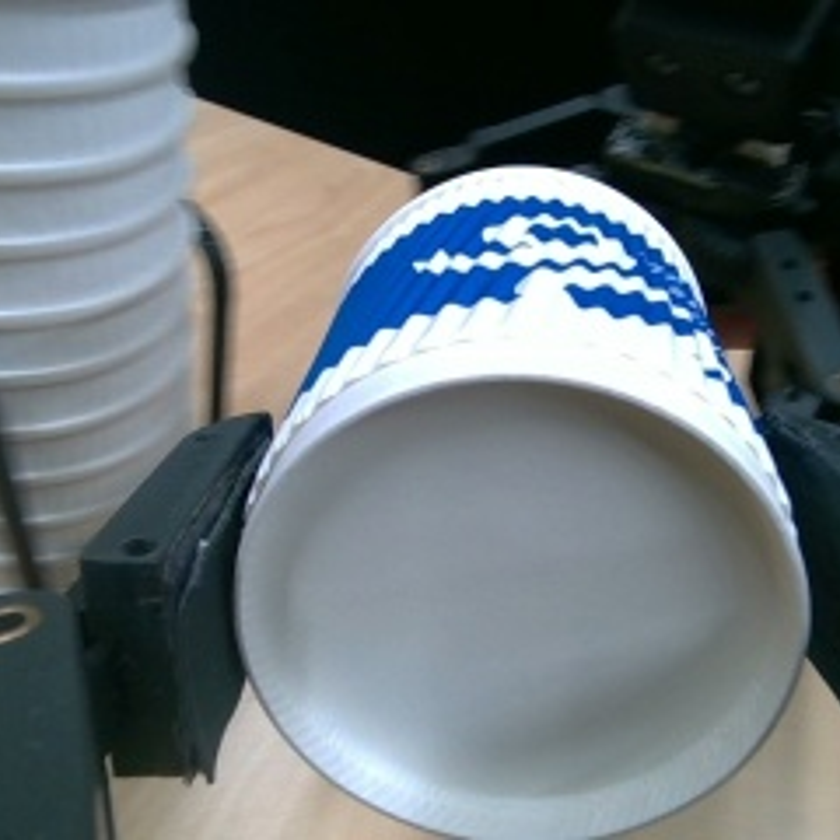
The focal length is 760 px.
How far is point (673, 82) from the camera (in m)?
0.17
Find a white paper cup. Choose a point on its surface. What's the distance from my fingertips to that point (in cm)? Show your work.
Where the fingertips would meet: at (499, 470), depth ≈ 11.4 cm
White paper cup: at (523, 603), depth ≈ 7.6 cm
Forward = object depth − fingertip depth = 7.6 − 11.4 = -3.8 cm
Right of the fingertips ≈ -0.1 cm
Down from the fingertips ≈ 1.1 cm
Straight-line distance = √(forward² + right² + down²) = √((-3.8)² + (-0.1)² + 1.1²) = 4.0 cm
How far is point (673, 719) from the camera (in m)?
0.08
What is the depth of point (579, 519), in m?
0.07
